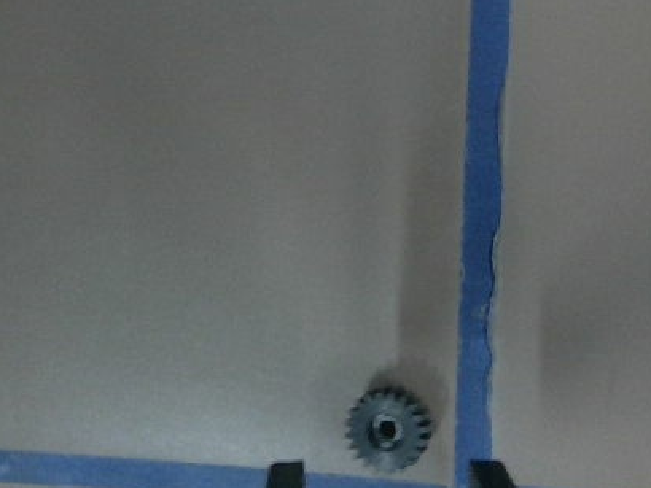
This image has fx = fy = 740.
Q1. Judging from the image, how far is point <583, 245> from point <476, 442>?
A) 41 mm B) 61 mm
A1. B

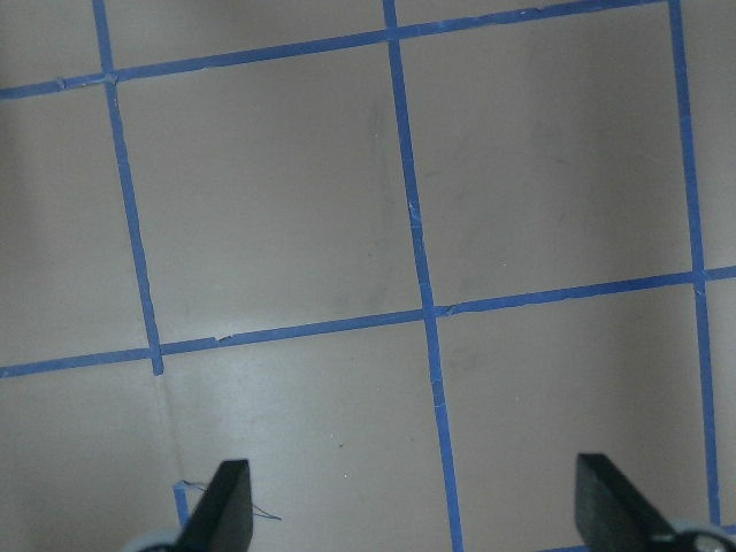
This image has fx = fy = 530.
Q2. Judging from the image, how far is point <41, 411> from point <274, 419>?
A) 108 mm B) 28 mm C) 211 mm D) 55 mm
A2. C

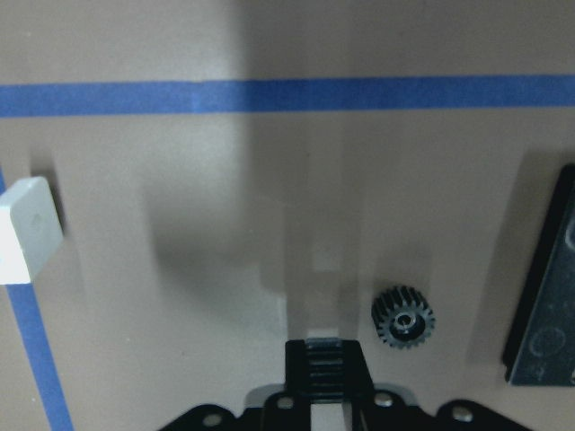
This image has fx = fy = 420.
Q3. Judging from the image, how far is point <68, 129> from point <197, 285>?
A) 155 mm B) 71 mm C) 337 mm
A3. B

